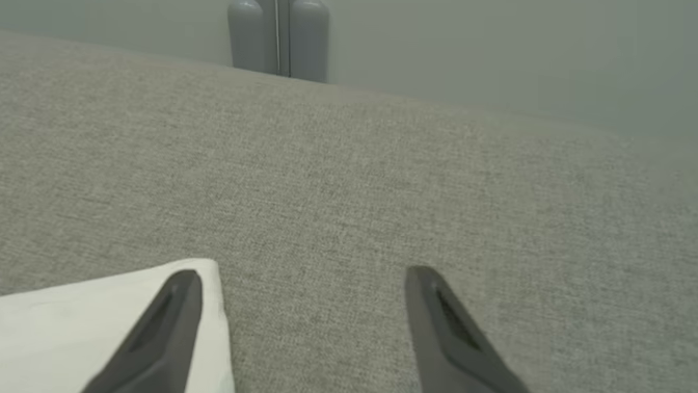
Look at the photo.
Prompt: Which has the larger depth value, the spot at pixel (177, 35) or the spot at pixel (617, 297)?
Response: the spot at pixel (177, 35)

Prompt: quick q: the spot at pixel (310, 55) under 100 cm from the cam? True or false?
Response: true

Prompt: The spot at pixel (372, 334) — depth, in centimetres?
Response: 15.7 cm

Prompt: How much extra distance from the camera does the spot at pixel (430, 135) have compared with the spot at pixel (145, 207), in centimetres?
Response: 5.7 cm

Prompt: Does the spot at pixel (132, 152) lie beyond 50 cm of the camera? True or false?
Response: false

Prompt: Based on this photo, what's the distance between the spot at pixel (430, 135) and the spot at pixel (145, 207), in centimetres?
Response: 12.7 cm

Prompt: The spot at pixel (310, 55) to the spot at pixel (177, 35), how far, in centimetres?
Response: 15.4 cm

